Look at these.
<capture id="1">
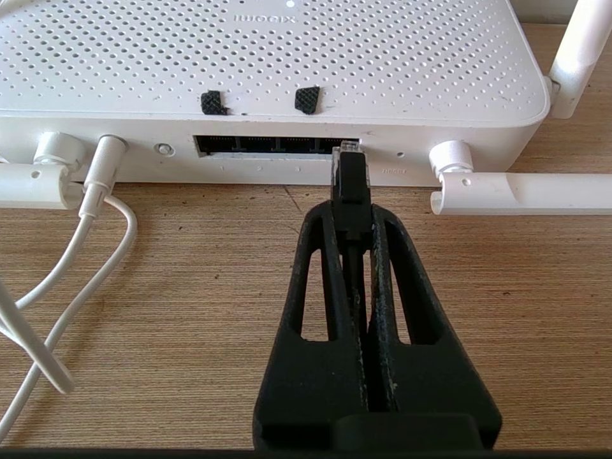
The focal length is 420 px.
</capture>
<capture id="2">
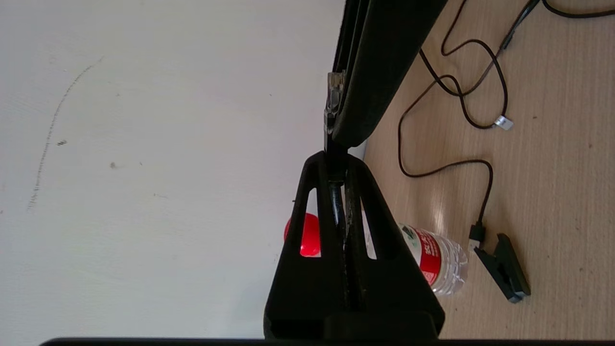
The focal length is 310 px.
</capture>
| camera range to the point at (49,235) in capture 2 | 28.8 centimeters |
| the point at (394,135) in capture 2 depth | 47.3 centimeters |
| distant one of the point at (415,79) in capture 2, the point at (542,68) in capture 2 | The point at (415,79) in capture 2 |
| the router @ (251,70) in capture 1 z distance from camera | 13.8 centimeters |
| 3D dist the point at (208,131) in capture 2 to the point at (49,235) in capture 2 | 18.5 centimeters |
